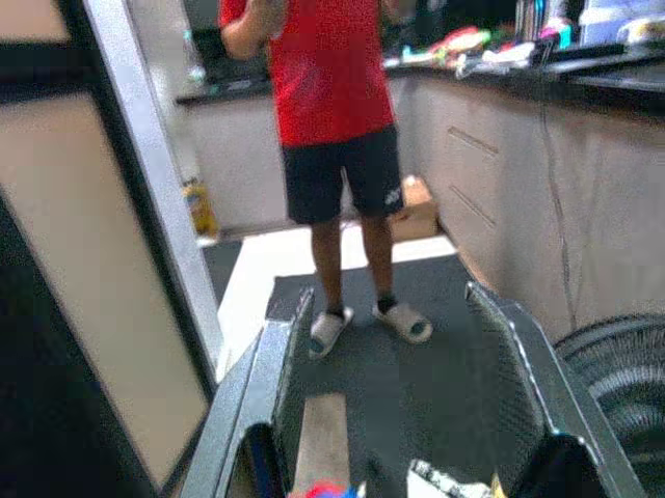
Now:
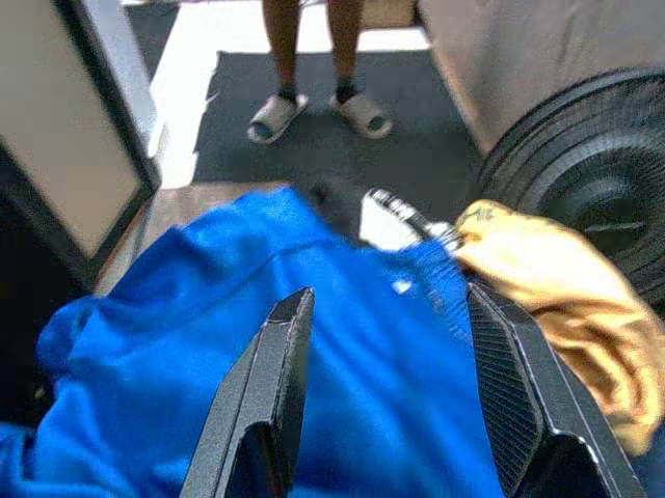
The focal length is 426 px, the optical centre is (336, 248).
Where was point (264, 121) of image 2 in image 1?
[315, 338]
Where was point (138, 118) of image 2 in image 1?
[211, 350]
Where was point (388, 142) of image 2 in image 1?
[429, 344]
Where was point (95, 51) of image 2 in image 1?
[183, 305]
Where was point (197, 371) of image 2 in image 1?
out of view
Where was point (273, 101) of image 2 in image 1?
[323, 318]
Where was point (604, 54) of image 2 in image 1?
[603, 271]
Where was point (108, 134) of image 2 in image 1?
[187, 369]
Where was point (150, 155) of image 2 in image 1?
[217, 380]
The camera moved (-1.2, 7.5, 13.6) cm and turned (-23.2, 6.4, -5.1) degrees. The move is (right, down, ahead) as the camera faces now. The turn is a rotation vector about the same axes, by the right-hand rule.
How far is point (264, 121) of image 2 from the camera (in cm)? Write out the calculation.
In image 1: (315, 338)
Lens distortion: small
Without the rotation = (315, 338) rotated by (23.2, -6.4, 5.1) degrees = (266, 159)
Disparity in y = 159 - 121 = 38 px
Pixels from centre = 159 - 248 = -89 px
Depth = (focal length × move down - pixels from centre × move ahead) / disparity = (426 × 7.5 - (-89) × 13.6) / 38 = (3195 - (-1210.4)) / 38 = 4405.4 / 38 = 115.9 cm
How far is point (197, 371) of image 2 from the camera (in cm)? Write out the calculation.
In image 1: out of view, so can't triangulate
Depth ≈ 17.5 cm
